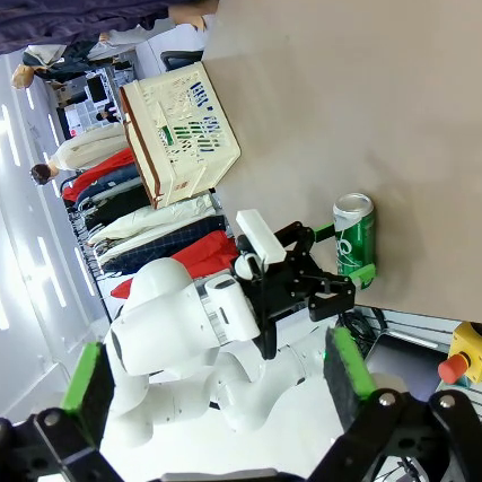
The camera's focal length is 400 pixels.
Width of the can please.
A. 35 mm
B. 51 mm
B
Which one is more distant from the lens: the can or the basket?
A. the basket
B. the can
A
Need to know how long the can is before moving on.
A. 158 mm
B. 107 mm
B
